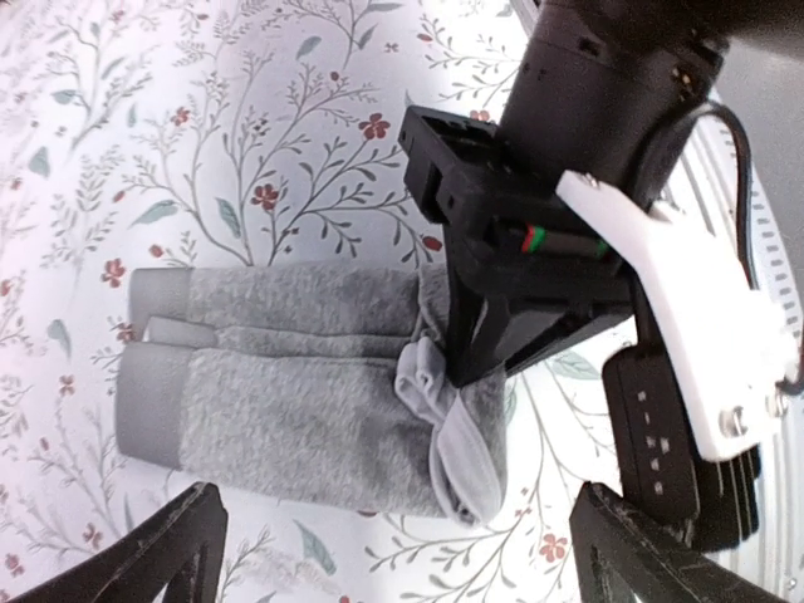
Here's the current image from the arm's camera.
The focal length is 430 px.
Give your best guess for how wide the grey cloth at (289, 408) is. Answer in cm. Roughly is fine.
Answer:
11 centimeters
